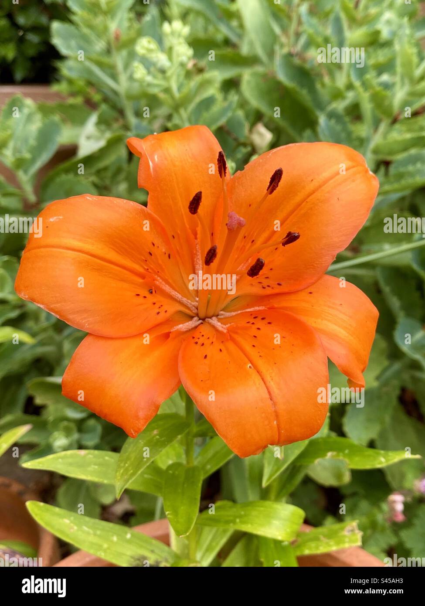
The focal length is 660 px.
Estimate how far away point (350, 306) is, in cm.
26.0
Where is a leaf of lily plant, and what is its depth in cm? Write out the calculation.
Location: (103, 537)
Opposite edges: (28, 509), (176, 562)
Size in the image = √((176 − 28)² + (562 − 509)²) = 157 px
True size ≈ 7.4 cm
Distance = focal length × true size / size in the image = 660 × 7.4 / 157 = 31.1 cm
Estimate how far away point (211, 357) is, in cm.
24.8
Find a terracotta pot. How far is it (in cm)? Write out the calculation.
Location: (304, 560)
Opposite edges: (64, 558), (382, 563)
Size in the image = √((382 − 64)² + (563 − 558)²) = 318 px
True size ≈ 16.2 cm
Distance = focal length × true size / size in the image = 660 × 16.2 / 318 = 33.6 cm
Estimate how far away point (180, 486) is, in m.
0.28
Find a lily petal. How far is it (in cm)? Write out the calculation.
Location: (100, 265)
Opposite edges: (28, 241), (182, 307)
Size in the image = √((182 − 28)² + (307 − 241)²) = 168 px
True size ≈ 6.3 cm
Distance = focal length × true size / size in the image = 660 × 6.3 / 168 = 24.8 cm
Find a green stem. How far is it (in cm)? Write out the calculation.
Location: (190, 463)
Opposite edges: (187, 394), (192, 560)
Size in the image = √((192 − 187)² + (560 − 394)²) = 166 px
True size ≈ 7.4 cm
Distance = focal length × true size / size in the image = 660 × 7.4 / 166 = 29.4 cm
